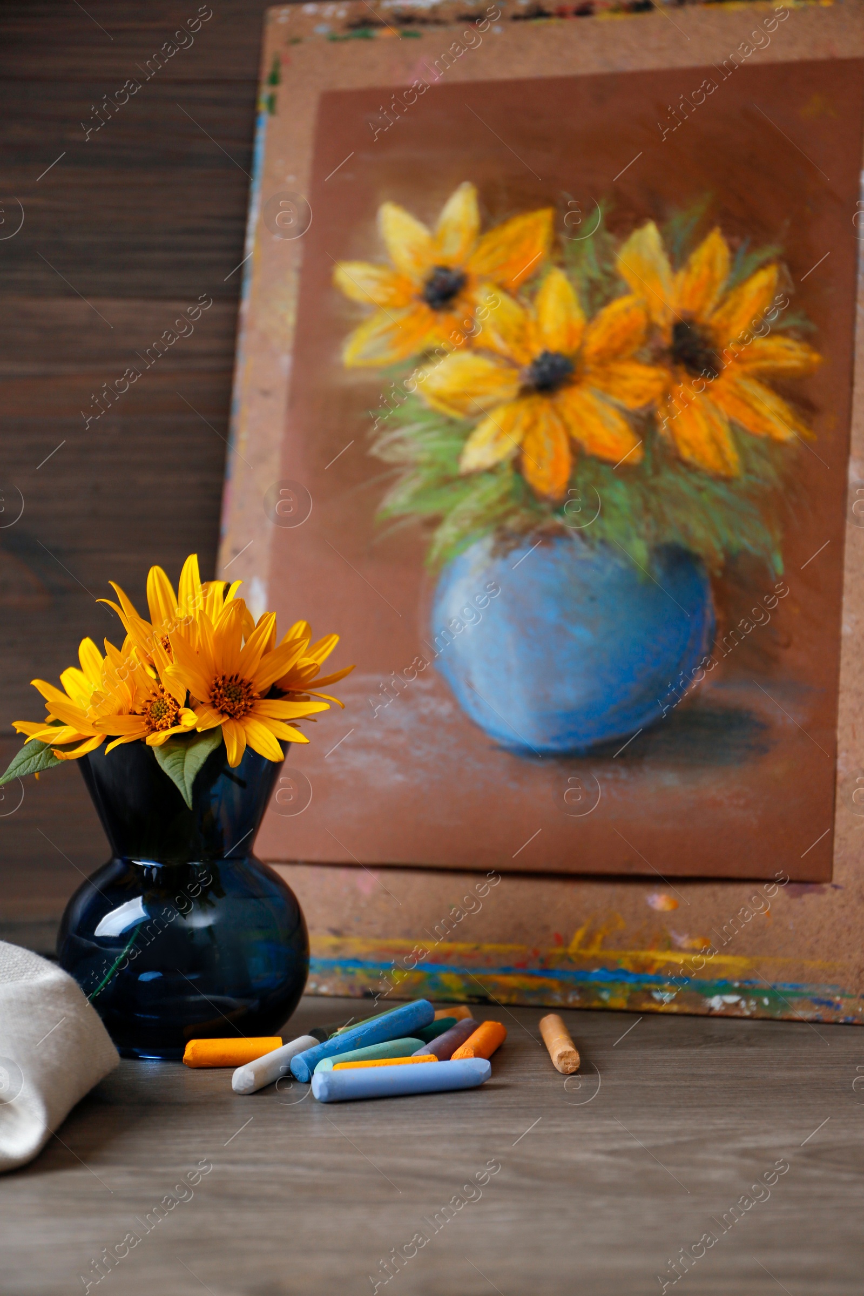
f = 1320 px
Prompt: Which is at a greater distance from the camera, the surface at (513, 405) or the blue glass vase at (184, 909)?
Response: the surface at (513, 405)

Prompt: From the camera, how far is the white pastel stick at (270, 1066) in centimeters?
Response: About 48.0 cm from the camera.

Prompt: Straight-line distance, the blue glass vase at (184, 909) to the blue pastel stick at (399, 1080) in centimeters?
Response: About 10.4 cm apart.

Prompt: farther from camera: the blue pastel stick at (399, 1080) than the surface at (642, 602)? True or false?
Response: False.

